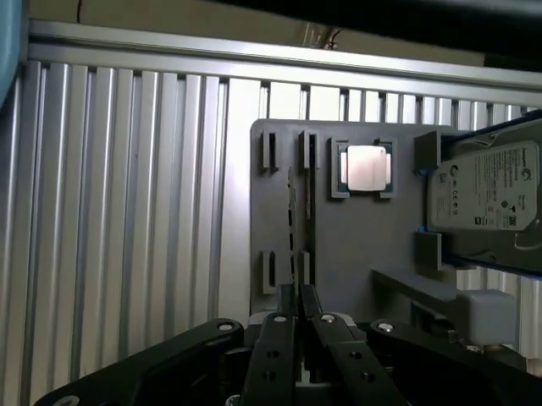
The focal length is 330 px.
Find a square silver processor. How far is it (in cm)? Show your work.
Position in the image: (366, 164)
Opposite edges: (340, 168), (390, 168)
Size in the image = 390 − 340 = 50 px
Physical size ≈ 4.9 cm
Distance = focal length × physical size ÷ size in the image = 330 × 4.9 ÷ 50 = 32.3 cm
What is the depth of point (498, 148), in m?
0.244
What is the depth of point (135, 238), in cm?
30.5
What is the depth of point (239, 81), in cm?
32.0
